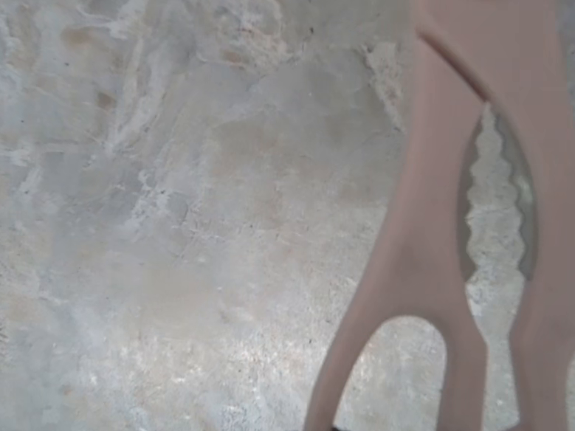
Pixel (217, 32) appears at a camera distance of 13.3 centimetres.
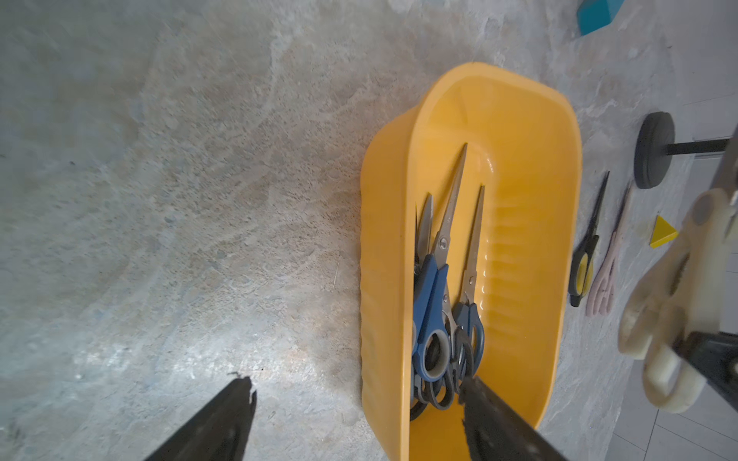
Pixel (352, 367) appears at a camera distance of 18.3 centimetres.
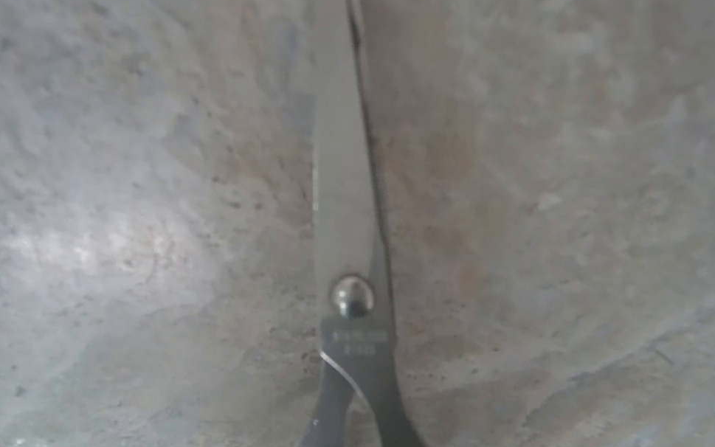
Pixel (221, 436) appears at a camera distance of 9.7 centimetres.
